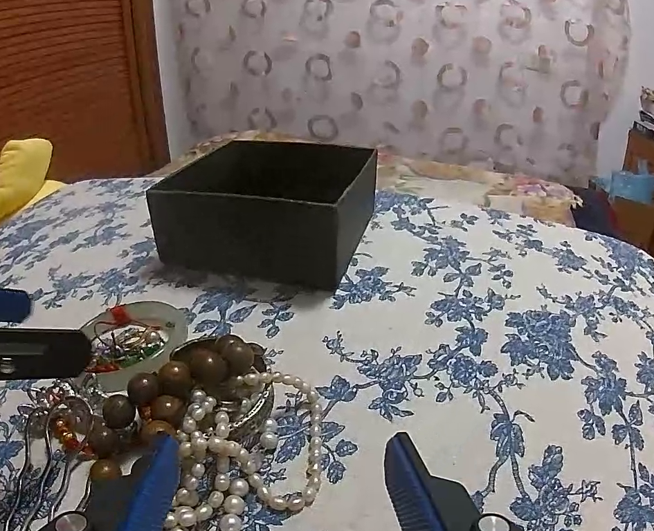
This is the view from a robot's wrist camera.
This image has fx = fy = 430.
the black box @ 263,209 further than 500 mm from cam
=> no
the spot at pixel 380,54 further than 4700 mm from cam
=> no
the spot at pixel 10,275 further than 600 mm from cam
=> no
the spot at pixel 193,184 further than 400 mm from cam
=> no
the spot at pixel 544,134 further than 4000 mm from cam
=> no
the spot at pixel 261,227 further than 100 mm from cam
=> yes
